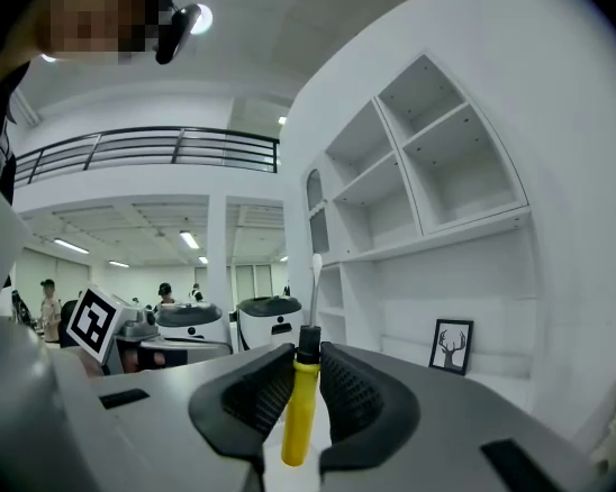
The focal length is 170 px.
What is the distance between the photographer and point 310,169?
1100 mm

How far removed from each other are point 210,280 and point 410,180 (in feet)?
6.667

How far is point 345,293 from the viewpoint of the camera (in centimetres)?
78.3

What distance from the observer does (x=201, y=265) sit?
4.402 metres

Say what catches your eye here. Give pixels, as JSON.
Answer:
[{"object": "screwdriver", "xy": [297, 413]}]

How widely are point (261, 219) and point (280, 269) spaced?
1.374 metres

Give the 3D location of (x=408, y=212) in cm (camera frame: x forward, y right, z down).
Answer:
(74.7, 48.1, -16.5)

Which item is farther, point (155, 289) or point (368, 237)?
point (155, 289)

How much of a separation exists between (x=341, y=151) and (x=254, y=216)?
2477 millimetres

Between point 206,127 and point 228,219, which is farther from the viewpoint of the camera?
point 228,219

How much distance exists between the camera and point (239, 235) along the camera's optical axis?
12.375ft

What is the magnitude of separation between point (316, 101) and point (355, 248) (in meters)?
1.762

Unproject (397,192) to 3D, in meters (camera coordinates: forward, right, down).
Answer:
(0.799, 0.453, -0.277)

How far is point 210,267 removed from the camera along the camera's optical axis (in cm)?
181.7

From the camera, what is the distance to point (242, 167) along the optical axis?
2.368 m

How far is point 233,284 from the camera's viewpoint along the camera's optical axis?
148.24 inches

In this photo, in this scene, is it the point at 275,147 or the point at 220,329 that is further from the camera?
the point at 275,147

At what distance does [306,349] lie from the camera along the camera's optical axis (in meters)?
0.101
